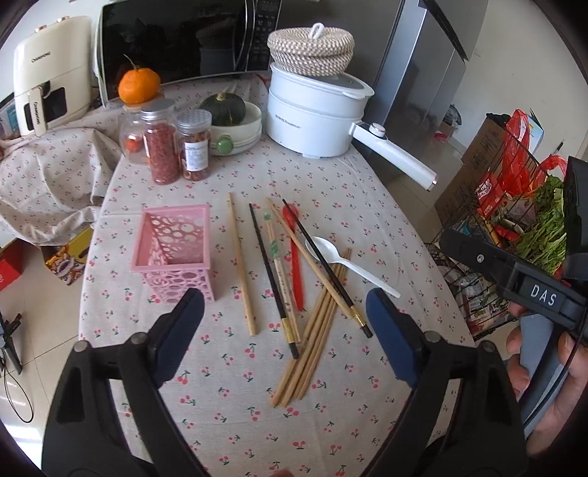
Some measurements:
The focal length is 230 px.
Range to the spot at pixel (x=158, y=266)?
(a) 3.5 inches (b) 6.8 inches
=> (b)
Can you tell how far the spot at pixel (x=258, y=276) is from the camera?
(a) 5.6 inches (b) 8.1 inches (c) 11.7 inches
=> (c)
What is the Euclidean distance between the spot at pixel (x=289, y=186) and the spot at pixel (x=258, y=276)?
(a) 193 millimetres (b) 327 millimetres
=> (a)
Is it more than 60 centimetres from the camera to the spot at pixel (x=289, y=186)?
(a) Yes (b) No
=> (b)
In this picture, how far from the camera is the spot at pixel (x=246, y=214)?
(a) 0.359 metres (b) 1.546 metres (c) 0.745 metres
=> (a)
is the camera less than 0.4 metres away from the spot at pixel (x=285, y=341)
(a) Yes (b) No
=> (a)
